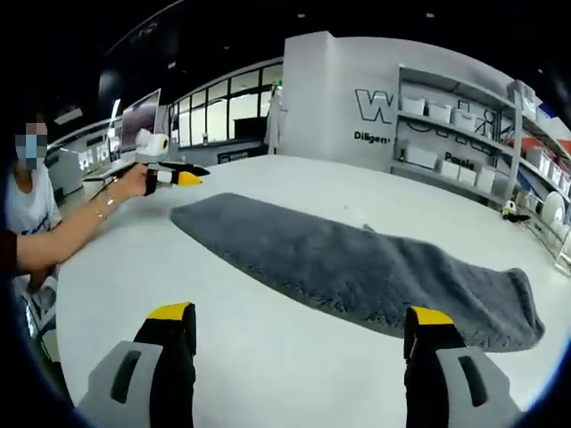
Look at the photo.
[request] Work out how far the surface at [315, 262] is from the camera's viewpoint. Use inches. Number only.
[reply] 9.3
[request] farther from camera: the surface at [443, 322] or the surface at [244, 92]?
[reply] surface at [244, 92]
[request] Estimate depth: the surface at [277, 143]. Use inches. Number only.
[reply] 100.8
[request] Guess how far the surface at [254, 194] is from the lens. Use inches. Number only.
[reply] 18.6
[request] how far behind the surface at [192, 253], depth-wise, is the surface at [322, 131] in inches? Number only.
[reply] 84.5
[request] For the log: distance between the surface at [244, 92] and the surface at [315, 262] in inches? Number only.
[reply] 175.2
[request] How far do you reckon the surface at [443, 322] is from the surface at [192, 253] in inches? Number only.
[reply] 11.6
